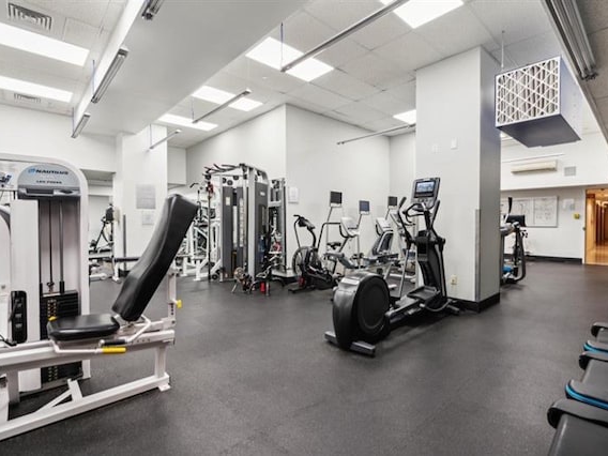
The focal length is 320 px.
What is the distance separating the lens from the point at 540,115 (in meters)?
3.44

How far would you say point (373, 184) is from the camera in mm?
8947

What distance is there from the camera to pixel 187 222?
2.15 metres

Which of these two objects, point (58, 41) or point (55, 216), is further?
point (58, 41)

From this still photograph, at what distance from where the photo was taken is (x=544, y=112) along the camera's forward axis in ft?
11.2

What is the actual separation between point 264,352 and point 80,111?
600 cm

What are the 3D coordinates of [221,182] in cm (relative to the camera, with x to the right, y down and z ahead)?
(-181, -99, 701)

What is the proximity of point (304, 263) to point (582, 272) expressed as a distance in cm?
709

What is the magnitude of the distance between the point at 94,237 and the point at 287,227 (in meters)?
9.36

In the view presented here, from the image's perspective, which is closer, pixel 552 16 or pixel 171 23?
pixel 552 16

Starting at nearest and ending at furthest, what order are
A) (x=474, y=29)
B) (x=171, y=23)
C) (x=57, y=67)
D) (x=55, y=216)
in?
(x=55, y=216), (x=171, y=23), (x=474, y=29), (x=57, y=67)

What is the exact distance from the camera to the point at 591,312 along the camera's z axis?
4.40 meters

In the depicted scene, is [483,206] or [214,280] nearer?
[483,206]

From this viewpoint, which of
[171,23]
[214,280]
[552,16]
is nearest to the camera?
[552,16]

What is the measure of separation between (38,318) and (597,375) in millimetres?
3436

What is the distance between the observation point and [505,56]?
187 inches

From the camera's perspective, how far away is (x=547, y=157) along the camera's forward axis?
9726 mm

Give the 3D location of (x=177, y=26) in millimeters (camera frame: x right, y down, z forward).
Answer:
(-1310, -2083, 3325)

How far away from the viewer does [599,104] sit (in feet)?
10.7

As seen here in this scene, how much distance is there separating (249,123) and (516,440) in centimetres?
769

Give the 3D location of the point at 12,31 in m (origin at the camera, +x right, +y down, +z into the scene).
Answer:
(-3.78, -2.55, 4.18)

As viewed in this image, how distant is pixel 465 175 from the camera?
4555mm

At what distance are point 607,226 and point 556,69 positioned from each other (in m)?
20.3
